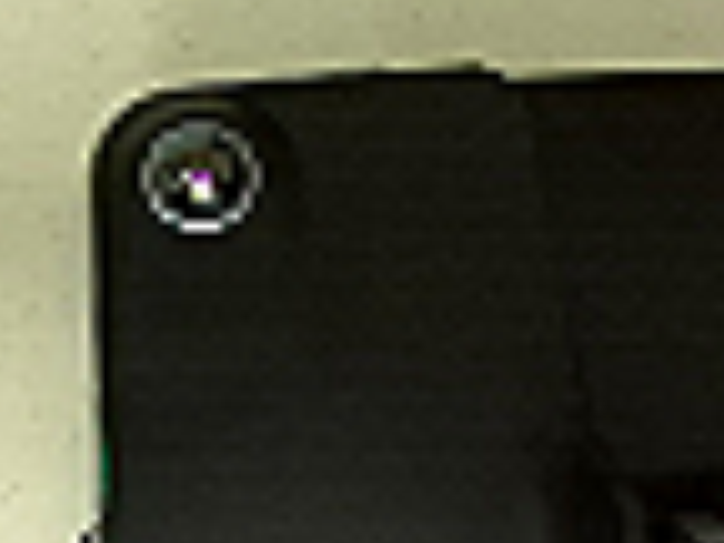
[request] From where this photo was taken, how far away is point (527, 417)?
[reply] The camera sees point (527, 417) at a depth of 17.3 inches.
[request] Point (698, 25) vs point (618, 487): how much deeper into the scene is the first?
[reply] Point (698, 25) is farther from the camera than point (618, 487) by 16.9 inches.
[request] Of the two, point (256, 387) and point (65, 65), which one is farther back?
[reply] Ranking point (256, 387) and point (65, 65) by depth, the farther comes out as point (65, 65).
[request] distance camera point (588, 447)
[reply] Looking through the camera, point (588, 447) is about 17.1 inches away.
